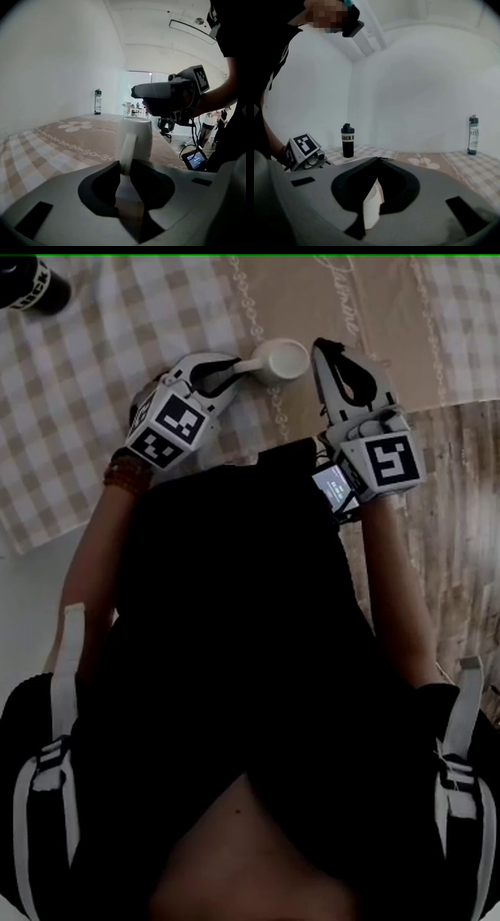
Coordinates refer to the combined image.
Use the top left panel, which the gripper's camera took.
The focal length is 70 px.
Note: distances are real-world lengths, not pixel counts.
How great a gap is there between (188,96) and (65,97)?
2.081 ft

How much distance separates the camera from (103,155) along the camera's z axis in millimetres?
165

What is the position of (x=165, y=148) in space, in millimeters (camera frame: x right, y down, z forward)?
(138, 84, 205)

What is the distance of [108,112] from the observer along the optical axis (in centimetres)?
125.1

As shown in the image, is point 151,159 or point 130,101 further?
point 130,101

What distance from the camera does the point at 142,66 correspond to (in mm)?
2204

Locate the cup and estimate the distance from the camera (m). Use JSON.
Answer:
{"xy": [140, 136], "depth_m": 0.100}

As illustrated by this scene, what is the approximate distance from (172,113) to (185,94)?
57 millimetres

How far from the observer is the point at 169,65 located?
1998 mm

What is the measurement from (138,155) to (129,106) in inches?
122.03

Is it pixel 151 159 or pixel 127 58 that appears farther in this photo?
pixel 127 58

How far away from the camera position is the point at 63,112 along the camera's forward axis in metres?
0.422

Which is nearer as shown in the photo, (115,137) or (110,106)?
(115,137)

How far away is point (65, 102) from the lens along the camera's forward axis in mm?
425

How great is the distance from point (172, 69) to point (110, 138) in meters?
3.370

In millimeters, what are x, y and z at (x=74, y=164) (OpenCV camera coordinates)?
(-100, 84, 122)

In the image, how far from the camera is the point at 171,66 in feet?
6.560

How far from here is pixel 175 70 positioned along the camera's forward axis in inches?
79.96
